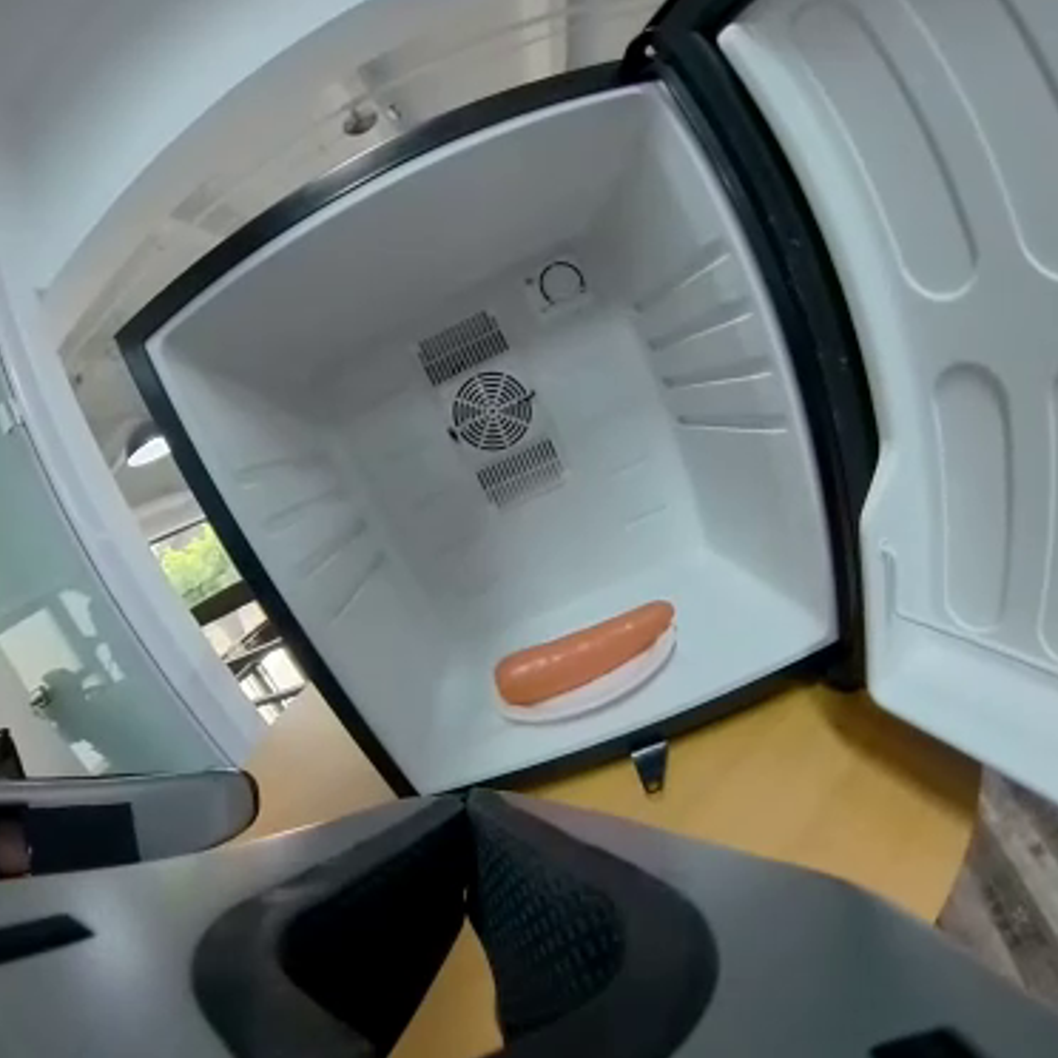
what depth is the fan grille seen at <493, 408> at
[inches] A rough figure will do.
Approx. 17 in

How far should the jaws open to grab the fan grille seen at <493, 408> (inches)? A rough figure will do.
Approx. 3 in

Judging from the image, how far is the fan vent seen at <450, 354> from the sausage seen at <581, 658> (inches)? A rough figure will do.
Approx. 13 in

